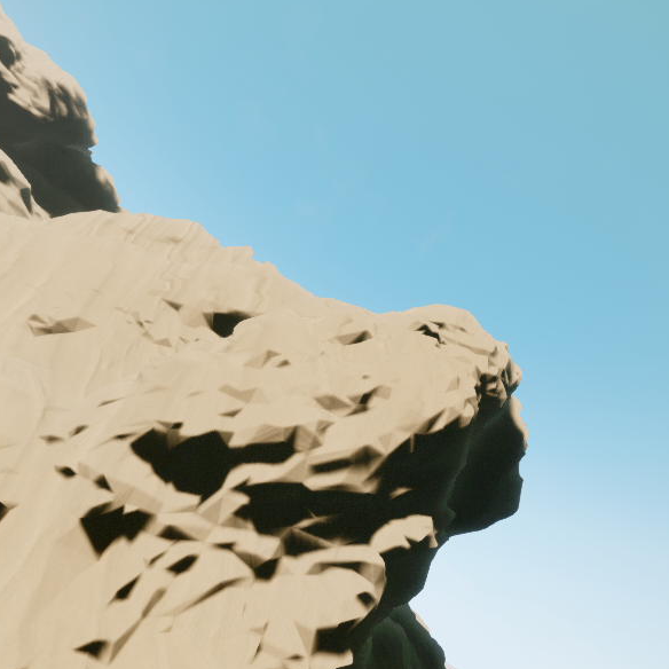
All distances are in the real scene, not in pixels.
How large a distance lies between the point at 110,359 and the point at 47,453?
6.23 metres

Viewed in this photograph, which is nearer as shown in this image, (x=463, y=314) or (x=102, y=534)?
(x=102, y=534)

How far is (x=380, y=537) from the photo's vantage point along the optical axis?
11.8 metres

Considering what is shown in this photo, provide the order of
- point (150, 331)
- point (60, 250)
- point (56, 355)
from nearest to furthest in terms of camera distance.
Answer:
point (56, 355), point (150, 331), point (60, 250)

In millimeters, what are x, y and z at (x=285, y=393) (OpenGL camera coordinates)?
(-1659, -2045, -12677)

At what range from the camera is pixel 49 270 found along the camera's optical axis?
18.9 m

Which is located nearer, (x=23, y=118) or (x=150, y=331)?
(x=150, y=331)

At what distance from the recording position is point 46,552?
29.7 ft

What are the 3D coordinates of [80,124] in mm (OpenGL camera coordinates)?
(-54578, 45295, -79531)

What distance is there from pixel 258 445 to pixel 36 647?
633 cm

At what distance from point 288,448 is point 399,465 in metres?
3.85

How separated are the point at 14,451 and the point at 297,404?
26.4 feet

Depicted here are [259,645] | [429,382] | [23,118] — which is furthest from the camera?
[23,118]

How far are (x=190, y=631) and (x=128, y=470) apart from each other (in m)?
4.63

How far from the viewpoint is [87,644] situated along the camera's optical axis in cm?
854

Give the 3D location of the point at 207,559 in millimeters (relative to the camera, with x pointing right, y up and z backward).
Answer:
(-3668, -6564, -10706)

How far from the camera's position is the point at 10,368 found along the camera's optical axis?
12.9 m

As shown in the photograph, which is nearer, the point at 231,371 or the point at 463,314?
the point at 231,371

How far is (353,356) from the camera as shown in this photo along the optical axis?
1496cm

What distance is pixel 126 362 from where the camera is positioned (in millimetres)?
16638

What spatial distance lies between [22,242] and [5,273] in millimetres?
3512

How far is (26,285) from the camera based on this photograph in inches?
686

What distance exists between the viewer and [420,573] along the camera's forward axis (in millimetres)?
12729
